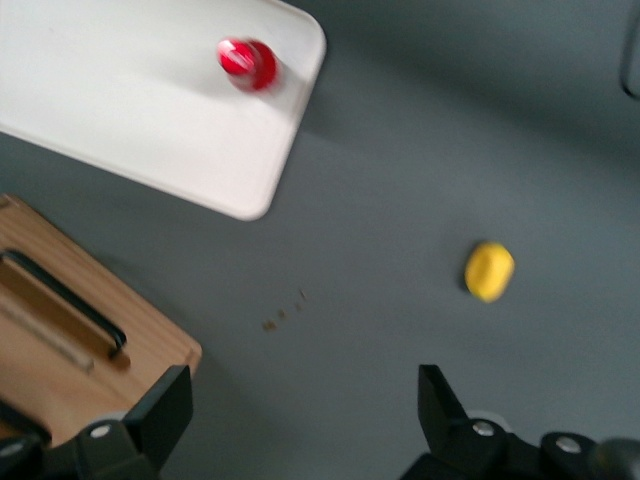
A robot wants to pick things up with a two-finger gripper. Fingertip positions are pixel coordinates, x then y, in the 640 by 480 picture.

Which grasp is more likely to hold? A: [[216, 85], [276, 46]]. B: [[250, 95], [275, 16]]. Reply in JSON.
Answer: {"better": "A", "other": "slips"}

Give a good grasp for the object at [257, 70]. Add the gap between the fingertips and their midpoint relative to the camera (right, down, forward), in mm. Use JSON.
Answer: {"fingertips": [[229, 90], [269, 40]], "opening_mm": 59, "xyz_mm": [-71, -164, 359]}

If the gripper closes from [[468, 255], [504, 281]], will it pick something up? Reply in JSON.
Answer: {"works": true}

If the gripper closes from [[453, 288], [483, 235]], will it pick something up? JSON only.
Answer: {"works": false, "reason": "slips"}

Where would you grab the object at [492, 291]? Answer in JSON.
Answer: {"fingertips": [[461, 259], [510, 276]]}

